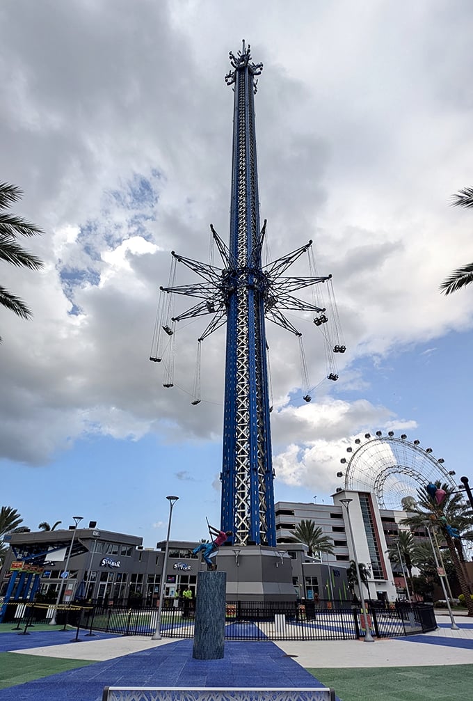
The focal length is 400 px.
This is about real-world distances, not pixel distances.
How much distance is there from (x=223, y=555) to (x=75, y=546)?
2467 cm

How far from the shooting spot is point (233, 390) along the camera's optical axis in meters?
34.8

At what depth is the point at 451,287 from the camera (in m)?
17.2

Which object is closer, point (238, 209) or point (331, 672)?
point (331, 672)

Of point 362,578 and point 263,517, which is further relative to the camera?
point 362,578

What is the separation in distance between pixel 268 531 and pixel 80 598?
21993 mm

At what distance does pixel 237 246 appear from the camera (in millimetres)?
40969

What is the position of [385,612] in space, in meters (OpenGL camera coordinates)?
(8.42, -14.80, -22.42)

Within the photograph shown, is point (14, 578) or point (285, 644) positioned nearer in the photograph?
point (285, 644)

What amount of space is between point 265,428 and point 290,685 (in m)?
25.1

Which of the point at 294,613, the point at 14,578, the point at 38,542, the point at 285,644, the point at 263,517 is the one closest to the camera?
the point at 285,644

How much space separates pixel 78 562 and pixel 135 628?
30.0 meters

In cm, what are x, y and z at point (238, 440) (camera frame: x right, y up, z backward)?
(20, -752, -3331)

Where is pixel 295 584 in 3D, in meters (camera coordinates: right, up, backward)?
(8.37, -32.90, -55.94)

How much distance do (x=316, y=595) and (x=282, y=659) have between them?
48436 millimetres

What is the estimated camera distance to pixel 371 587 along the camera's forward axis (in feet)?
241

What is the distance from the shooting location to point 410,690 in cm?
940

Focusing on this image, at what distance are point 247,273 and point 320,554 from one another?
62.9 metres

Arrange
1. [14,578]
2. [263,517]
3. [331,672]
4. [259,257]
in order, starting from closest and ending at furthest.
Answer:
[331,672] → [14,578] → [263,517] → [259,257]

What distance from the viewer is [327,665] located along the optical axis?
490 inches

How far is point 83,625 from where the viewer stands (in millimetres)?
23938

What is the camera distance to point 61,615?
26.3m

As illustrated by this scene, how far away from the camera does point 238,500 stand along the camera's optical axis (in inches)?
1239
